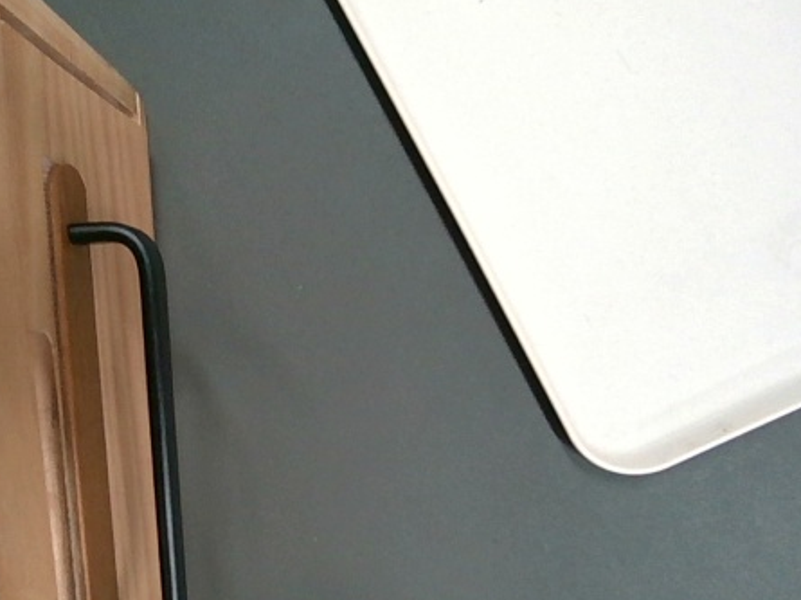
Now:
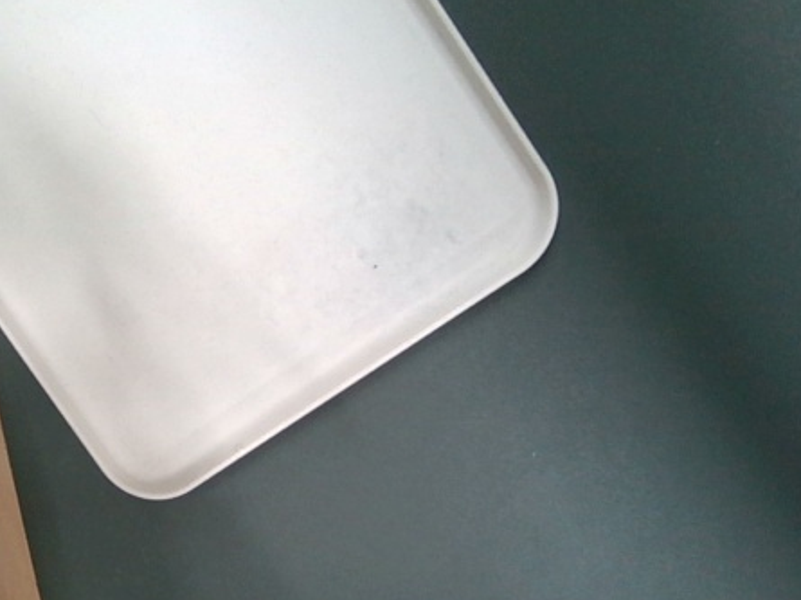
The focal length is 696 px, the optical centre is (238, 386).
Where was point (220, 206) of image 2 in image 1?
[748, 168]
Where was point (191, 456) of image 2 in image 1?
[663, 433]
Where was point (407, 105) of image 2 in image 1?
out of view
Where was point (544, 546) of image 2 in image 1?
out of view
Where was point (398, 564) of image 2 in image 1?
out of view
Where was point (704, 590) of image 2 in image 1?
out of view
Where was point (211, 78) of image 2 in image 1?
[768, 26]
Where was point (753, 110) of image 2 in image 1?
out of view
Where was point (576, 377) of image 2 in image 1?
out of view
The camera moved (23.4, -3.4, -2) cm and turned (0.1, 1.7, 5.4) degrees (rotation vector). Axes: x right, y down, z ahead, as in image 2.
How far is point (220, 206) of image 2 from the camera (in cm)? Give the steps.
In image 1: (748, 168)
Lens distortion: small
Corrected for the turn = (748, 168) rotated by (-0.1, -1.7, -5.4) degrees = (695, 129)
Disparity in x = 695 - 220 = 475 px
Pixels from centre = 695 - 238 = 457 px
Depth = (focal length * move right - pixels from centre * move ahead) / disparity = (696 * 23.4 - 457 * (-2)) / 475 = (16286.4 - (-914)) / 475 = 17200.4 / 475 = 36.2 cm
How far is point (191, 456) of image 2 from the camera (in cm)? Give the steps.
In image 1: (663, 433)
Lens distortion: small
Corrected for the turn = (663, 433) rotated by (-0.1, -1.7, -5.4) degrees = (638, 395)
Disparity in x = 638 - 191 = 447 px
Pixels from centre = 638 - 238 = 400 px
Depth = (focal length * move right - pixels from centre * move ahead) / disparity = (696 * 23.4 - 400 * (-2)) / 447 = (16286.4 - (-800)) / 447 = 17086.4 / 447 = 38.2 cm
